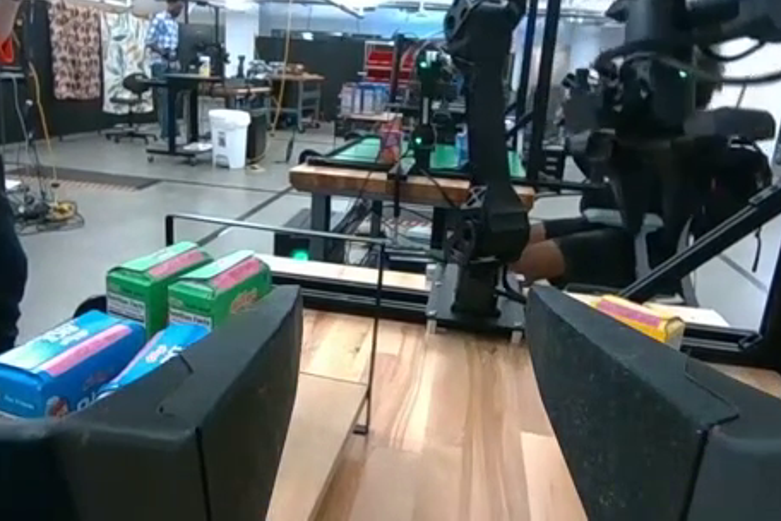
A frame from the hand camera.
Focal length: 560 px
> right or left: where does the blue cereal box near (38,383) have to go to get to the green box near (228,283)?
Right.
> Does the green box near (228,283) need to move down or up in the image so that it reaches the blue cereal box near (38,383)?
Down.
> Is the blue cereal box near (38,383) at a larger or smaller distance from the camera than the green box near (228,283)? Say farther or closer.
Closer.
